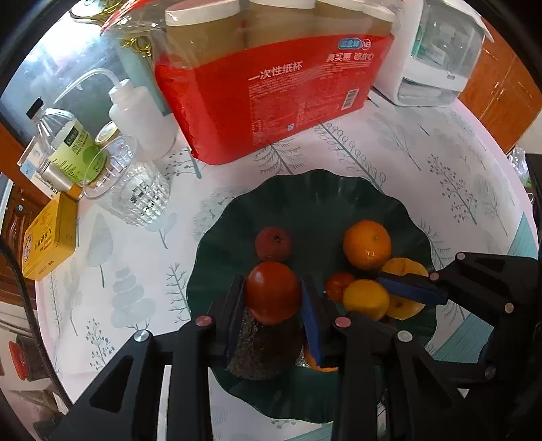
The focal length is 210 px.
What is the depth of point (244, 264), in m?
0.193
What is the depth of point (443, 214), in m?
0.205
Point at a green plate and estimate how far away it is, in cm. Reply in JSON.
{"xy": [315, 196], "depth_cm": 20.5}
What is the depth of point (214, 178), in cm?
24.1
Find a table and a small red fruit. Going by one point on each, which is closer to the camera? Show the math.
Table: at (440, 152), depth ≈ 24.1 cm
Small red fruit: at (273, 243), depth ≈ 17.7 cm
Compare the depths: 17.7 < 24.1
Closer: small red fruit
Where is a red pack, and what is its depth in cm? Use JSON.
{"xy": [271, 92], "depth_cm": 16.5}
